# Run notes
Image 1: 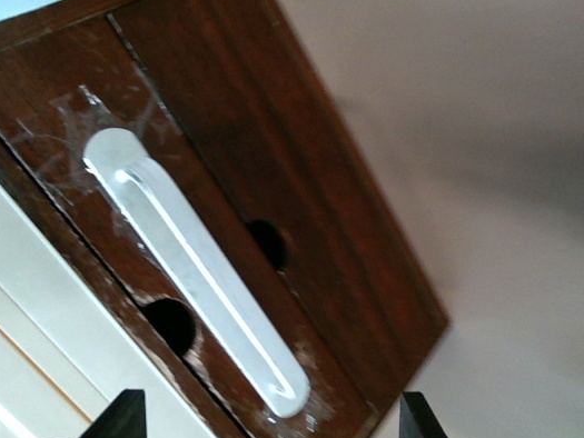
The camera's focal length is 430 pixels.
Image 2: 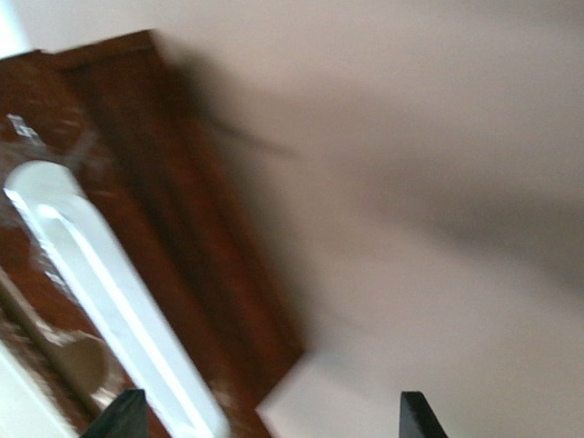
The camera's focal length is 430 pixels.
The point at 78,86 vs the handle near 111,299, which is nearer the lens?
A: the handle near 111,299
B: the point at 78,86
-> A
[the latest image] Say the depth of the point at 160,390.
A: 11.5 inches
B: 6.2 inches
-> A
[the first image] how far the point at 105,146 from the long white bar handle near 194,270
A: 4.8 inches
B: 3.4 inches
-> B
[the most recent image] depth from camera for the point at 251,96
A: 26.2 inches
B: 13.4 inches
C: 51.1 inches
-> B
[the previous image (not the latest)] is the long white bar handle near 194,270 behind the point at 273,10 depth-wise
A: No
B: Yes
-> A
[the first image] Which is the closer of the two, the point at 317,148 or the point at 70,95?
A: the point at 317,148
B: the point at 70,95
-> B
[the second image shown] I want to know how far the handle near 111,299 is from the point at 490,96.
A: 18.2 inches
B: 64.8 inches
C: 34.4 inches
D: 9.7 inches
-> D
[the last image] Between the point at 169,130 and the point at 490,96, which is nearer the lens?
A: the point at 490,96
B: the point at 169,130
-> A
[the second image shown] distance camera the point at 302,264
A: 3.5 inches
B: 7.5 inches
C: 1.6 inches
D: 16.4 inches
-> D
